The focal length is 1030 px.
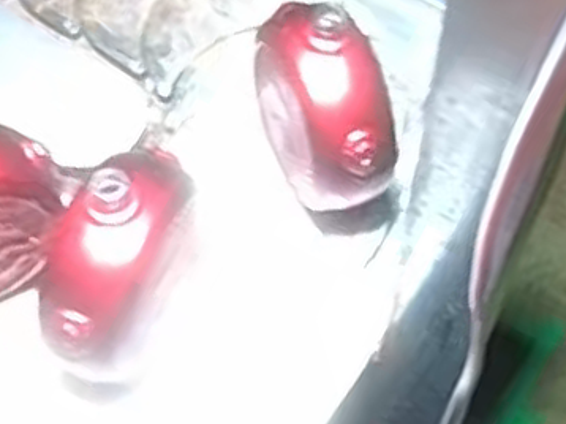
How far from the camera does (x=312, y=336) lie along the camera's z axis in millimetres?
699

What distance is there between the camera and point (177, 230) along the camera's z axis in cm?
61.0

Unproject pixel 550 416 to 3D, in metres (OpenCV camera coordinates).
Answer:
(0.357, 0.272, 1.380)

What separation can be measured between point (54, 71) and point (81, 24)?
5.2cm

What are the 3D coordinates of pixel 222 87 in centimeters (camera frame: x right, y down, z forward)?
(-4.7, -9.7, 79.8)

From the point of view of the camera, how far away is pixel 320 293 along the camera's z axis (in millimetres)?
707

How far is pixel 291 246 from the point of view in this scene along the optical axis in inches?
28.25

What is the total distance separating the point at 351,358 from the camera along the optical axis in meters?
0.69

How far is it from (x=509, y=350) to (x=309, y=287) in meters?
0.78

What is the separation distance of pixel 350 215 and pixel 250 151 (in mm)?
93

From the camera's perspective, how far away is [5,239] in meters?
0.65

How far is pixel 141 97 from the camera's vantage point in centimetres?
79.9

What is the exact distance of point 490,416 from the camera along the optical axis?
1.38 m

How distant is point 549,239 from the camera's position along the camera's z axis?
4.904 ft

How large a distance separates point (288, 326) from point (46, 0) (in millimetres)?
356

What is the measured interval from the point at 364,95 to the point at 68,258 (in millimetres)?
209

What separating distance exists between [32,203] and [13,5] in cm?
26.2

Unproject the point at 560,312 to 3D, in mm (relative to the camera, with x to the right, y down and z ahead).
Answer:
(389, 140, 1446)
